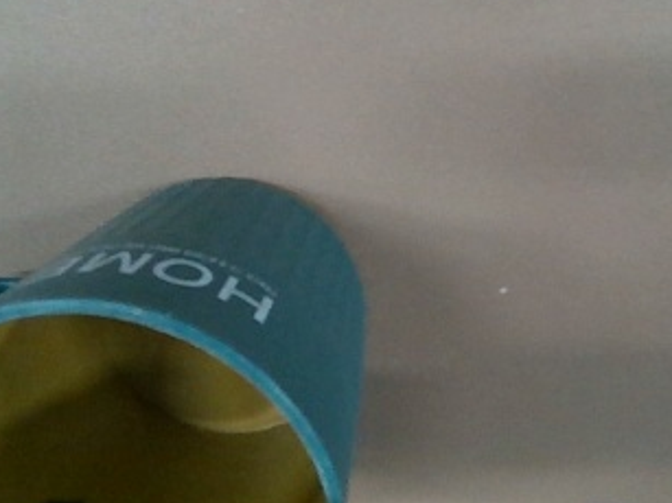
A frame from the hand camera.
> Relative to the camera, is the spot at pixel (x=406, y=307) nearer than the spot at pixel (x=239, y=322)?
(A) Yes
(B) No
(B)
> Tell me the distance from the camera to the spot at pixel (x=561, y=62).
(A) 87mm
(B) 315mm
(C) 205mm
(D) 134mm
(C)
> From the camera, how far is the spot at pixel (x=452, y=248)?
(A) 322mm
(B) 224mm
(B)
